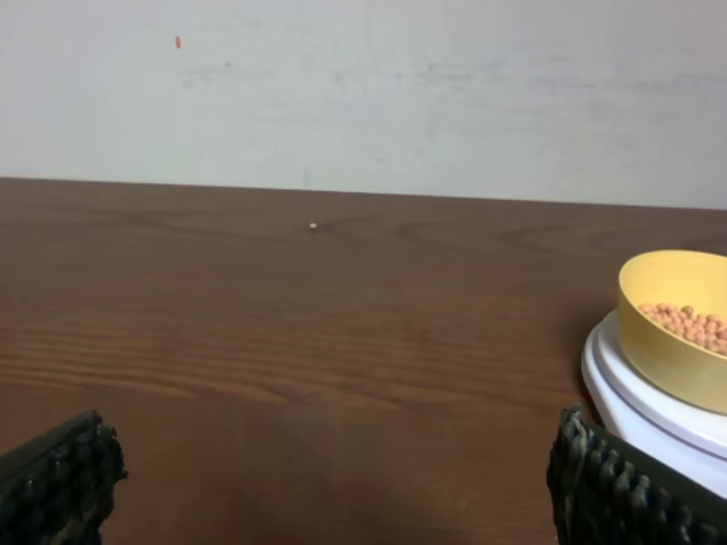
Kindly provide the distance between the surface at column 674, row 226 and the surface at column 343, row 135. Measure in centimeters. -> Just about 39.8 cm.
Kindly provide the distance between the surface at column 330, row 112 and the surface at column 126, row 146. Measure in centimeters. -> Just about 24.8 cm.
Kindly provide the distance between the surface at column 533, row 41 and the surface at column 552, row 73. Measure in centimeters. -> Just about 4.1 cm.
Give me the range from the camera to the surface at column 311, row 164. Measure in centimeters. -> Somewhere near 58.8 cm.
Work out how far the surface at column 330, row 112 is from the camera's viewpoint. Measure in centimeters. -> Close to 55.7 cm.
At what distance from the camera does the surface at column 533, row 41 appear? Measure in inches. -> Somewhere near 20.5 in.
